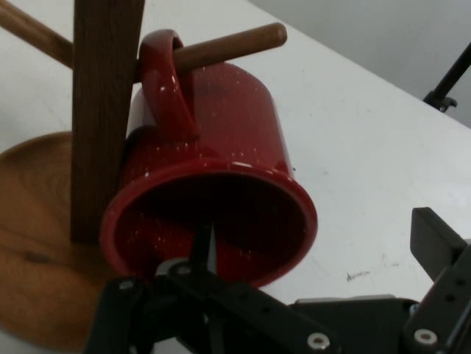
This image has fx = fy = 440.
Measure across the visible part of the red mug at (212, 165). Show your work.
Real size ≈ 8.2 cm
Edges: (126, 147), (299, 185)
Size in the image = sqrt((299 - 126)^2 + (185 - 147)^2) = 177 px
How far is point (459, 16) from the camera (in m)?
0.802
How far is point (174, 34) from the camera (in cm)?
19.6
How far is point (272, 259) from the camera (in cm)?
23.1
